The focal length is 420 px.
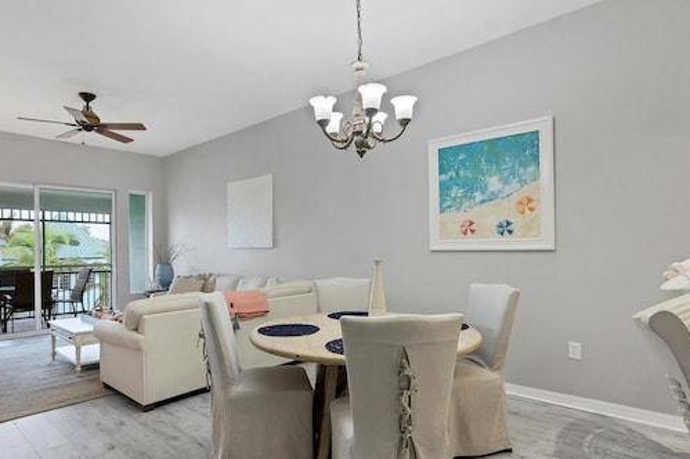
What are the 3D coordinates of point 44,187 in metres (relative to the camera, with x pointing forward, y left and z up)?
(5.82, 4.37, 0.61)

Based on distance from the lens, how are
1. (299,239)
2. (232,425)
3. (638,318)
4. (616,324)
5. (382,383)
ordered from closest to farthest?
(638,318)
(382,383)
(232,425)
(616,324)
(299,239)

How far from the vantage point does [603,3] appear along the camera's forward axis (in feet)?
10.2

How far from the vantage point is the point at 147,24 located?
303 cm

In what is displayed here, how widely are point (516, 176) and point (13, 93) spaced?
4.89m

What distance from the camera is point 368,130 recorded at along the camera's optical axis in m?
2.62

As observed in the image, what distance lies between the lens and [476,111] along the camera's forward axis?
3.64 metres

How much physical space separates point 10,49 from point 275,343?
3331 millimetres

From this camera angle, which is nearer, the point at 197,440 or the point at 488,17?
the point at 197,440

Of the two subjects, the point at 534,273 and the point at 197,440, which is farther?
the point at 534,273

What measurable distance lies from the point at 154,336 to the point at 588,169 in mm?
3338

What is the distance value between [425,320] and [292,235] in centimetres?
366

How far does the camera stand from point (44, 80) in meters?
3.88

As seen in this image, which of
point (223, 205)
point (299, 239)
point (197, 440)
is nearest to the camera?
point (197, 440)

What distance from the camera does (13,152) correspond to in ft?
18.0

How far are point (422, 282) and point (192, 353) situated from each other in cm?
208

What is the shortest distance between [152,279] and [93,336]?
304 centimetres

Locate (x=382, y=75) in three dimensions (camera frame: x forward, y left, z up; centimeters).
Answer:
(418, -35, 148)

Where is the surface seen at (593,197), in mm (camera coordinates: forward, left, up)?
(3098, -1721, 218)

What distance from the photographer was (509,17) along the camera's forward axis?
325cm

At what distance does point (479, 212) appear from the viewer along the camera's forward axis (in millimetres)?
3549

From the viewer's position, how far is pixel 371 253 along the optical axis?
4.27 metres

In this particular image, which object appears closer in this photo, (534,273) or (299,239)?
(534,273)
